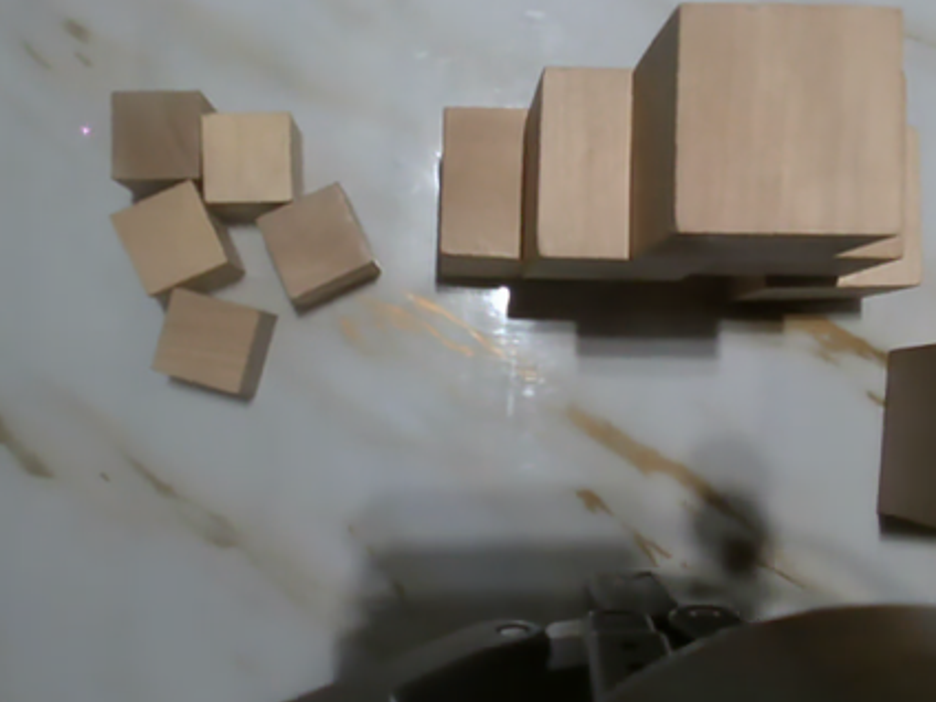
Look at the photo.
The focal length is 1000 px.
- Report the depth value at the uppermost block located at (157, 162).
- Around 0.329 meters
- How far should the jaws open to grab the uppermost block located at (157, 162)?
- Around 0.028 meters
